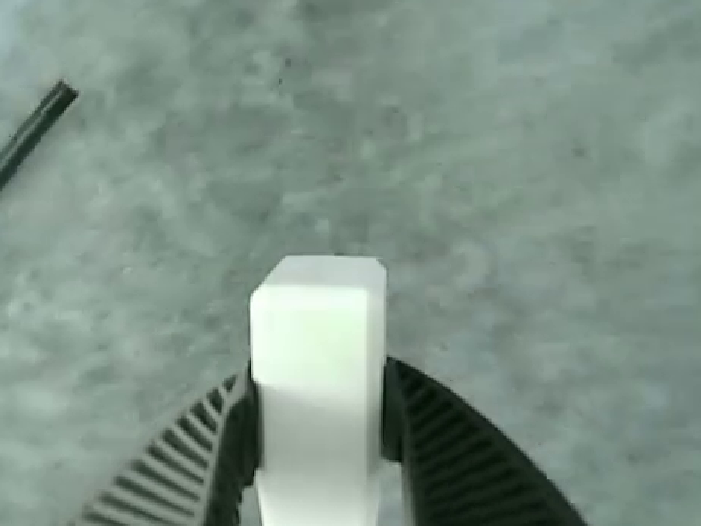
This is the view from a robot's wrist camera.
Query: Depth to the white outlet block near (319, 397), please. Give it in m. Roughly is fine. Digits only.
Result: 0.12
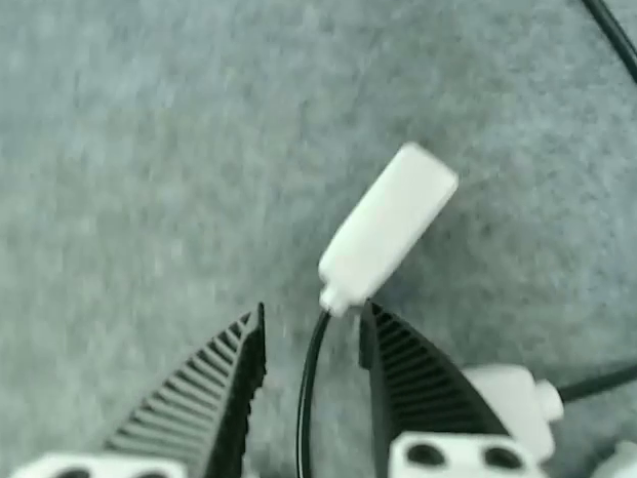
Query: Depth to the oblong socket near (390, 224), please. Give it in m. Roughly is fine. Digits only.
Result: 0.14
